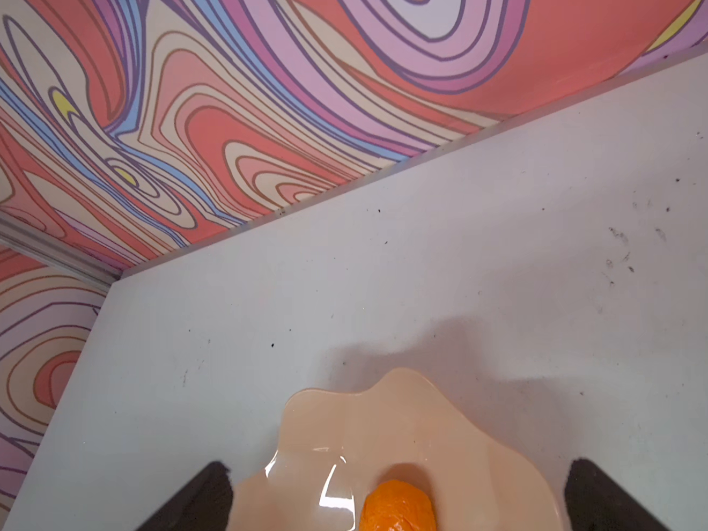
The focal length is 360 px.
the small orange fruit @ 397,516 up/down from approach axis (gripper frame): down: 141 mm
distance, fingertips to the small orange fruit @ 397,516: 161 mm
